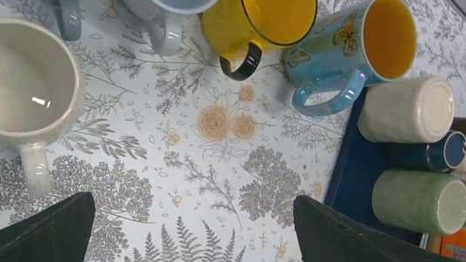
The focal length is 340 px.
(1) longest dimension the handle near <33, 152>
(Unit: millimetres) Reply in plain English.
Solution: Estimated 38 millimeters.
(2) which one closer to camera, the blue mug near <362, 45> or the handle near <33, 152>? Reply in plain English.
Solution: The handle, it seems.
